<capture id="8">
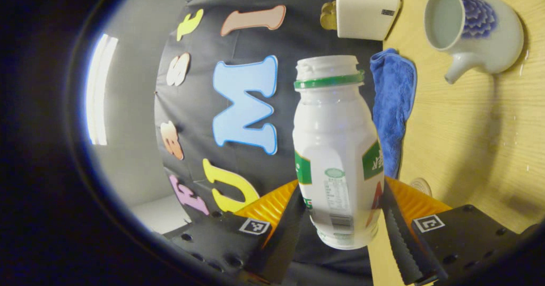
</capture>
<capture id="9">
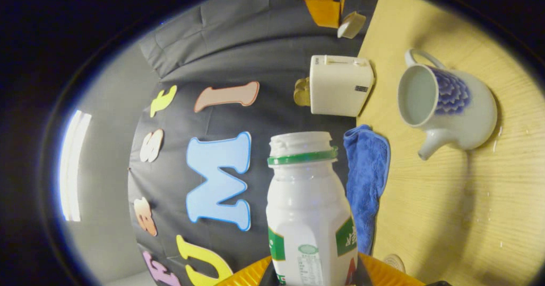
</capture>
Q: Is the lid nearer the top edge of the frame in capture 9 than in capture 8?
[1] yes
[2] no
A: [2]
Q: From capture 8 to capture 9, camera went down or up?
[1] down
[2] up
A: [2]
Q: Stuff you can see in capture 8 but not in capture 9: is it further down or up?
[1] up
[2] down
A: [2]
